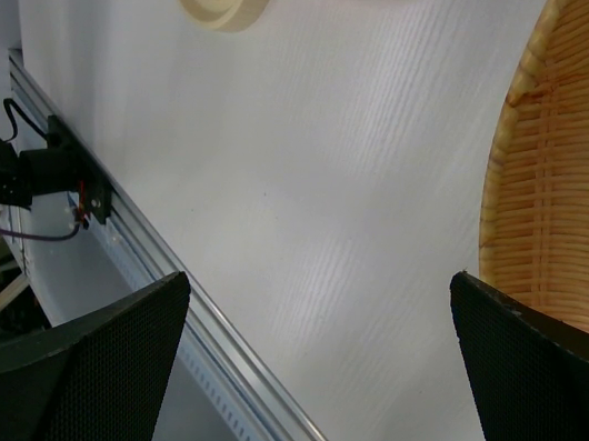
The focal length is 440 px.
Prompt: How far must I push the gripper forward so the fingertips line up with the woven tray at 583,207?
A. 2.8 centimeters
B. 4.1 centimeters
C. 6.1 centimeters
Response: B. 4.1 centimeters

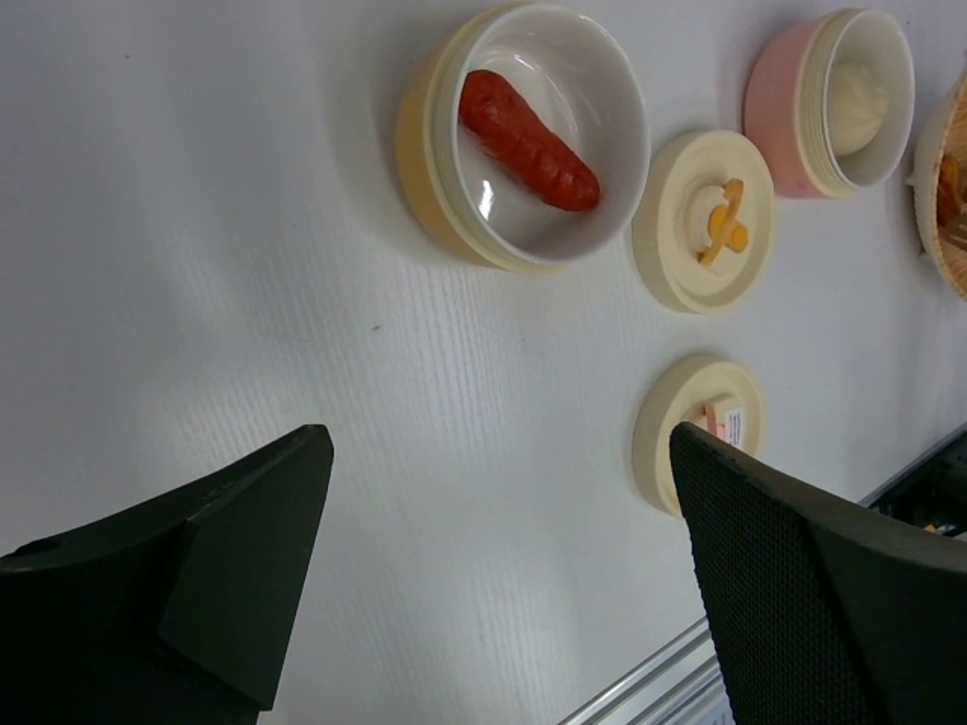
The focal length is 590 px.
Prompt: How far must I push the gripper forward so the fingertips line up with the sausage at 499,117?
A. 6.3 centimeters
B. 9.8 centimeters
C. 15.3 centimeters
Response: C. 15.3 centimeters

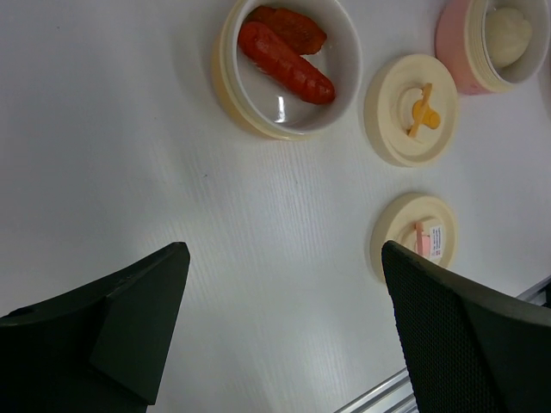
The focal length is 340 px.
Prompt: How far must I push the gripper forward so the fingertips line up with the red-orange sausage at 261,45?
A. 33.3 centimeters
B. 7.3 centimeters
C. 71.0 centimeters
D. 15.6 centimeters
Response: D. 15.6 centimeters

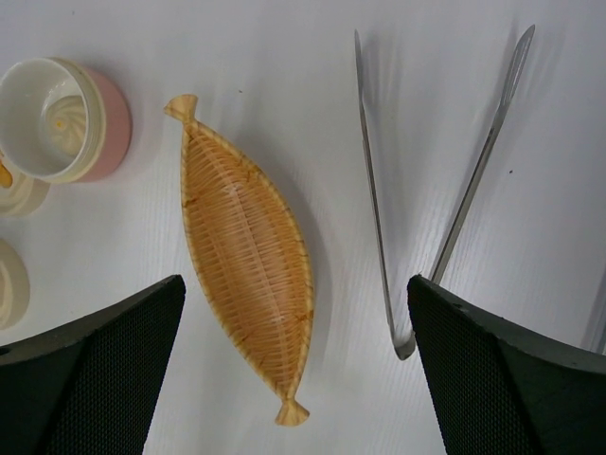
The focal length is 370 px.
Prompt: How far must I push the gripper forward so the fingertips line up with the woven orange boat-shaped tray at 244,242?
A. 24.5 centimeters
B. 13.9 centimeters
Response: B. 13.9 centimeters

